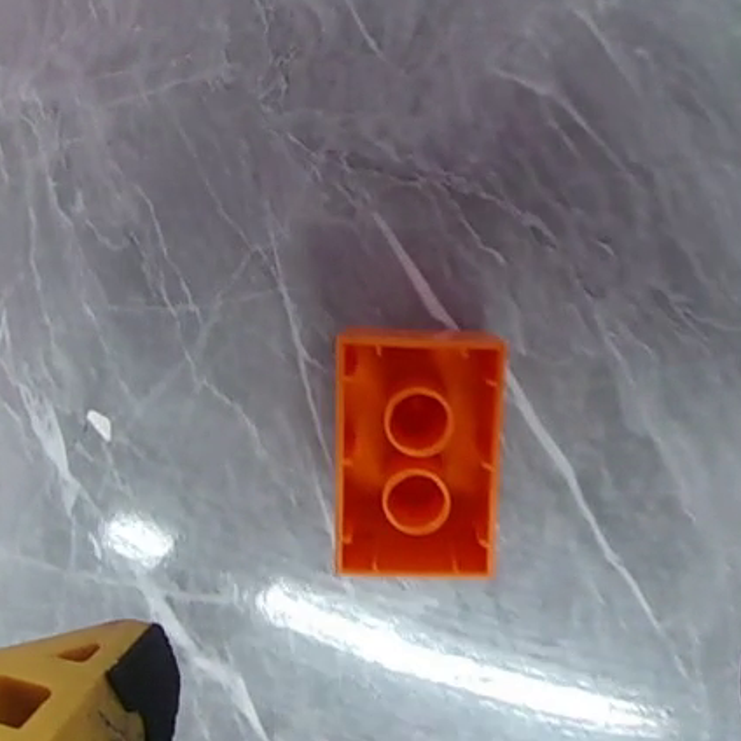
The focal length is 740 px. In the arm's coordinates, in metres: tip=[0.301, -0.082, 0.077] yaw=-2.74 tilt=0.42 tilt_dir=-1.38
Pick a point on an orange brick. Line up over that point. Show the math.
Orange brick: pixel (418, 477)
Going straight down, the gripper lands at: (450, 535)
Offset right in the image ≈ -0.006 m
Offset up in the image ≈ 0.011 m
Image right, in the arm's axes = (cos(yaw), sin(yaw)) = (cos(-2.74), sin(-2.74)) = (-0.920, -0.391)
Image up, in the arm's axes = (-sin(yaw), cos(yaw)) = (0.391, -0.920)
Move = offset right × image right + offset up × image up = -0.006 × (-0.920, -0.391) + 0.011 × (0.391, -0.920) = (0.010, -0.008) m
Goal = tip + move = (0.301, -0.082) + (0.010, -0.008) = (0.311, -0.090) m
Distance to move = √(0.010² + (-0.008)²) = 0.013 m
Lined up to begin with (within 0.02 m)? 0.013 < 0.02, so yes
